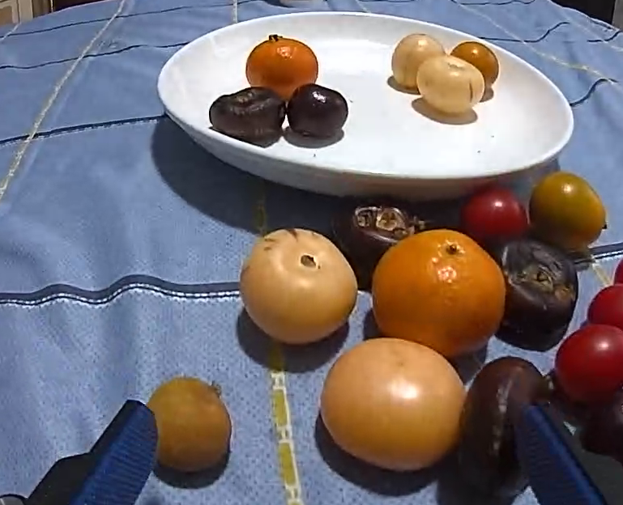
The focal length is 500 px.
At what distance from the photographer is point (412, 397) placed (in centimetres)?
13.1

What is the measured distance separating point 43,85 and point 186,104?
20.8 centimetres

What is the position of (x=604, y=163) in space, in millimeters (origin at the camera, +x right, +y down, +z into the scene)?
(195, -62, 290)

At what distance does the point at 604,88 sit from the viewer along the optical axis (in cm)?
35.4

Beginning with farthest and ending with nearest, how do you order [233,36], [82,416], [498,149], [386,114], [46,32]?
1. [46,32]
2. [233,36]
3. [386,114]
4. [498,149]
5. [82,416]

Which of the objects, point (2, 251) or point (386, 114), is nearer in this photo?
point (2, 251)

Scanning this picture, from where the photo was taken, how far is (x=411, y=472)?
5.56 inches

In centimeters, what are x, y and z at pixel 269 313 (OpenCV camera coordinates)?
(-1.4, 2.0, 16.4)

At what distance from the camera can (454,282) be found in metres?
0.154

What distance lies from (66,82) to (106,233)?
23.6cm

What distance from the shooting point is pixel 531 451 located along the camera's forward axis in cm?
9.8

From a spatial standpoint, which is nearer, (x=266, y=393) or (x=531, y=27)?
(x=266, y=393)

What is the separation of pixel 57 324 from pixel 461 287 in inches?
6.07

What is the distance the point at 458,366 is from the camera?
17.2 cm

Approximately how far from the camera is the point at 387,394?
13.2 cm

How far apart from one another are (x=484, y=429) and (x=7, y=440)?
15.5cm

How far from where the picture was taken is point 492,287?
15.8cm

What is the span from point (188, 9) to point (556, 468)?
0.609m

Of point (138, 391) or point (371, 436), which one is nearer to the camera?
point (371, 436)

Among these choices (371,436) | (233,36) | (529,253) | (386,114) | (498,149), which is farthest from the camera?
(233,36)

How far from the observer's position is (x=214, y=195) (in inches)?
9.91

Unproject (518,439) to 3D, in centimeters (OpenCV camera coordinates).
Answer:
(4.9, 4.5, 10.6)

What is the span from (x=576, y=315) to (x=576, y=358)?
0.051 m
